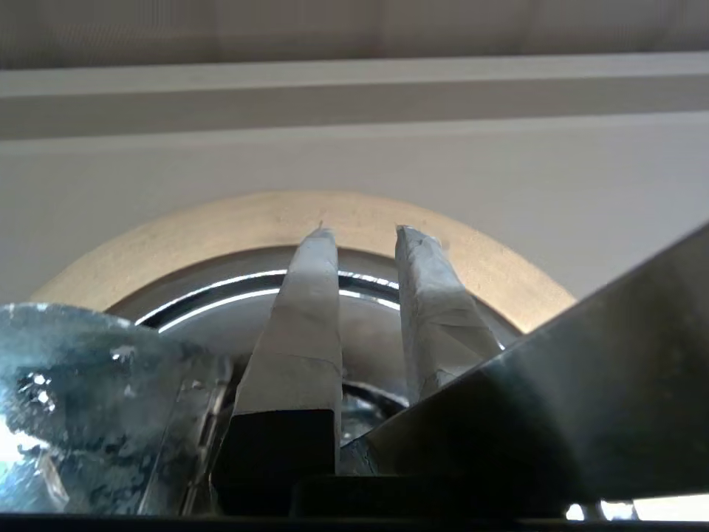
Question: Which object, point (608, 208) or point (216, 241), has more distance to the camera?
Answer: point (608, 208)

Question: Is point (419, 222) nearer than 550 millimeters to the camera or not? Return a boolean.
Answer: True

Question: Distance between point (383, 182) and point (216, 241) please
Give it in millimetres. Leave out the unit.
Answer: 90

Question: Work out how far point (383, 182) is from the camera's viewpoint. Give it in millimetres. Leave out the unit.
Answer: 246

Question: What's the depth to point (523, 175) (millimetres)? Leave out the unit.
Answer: 258

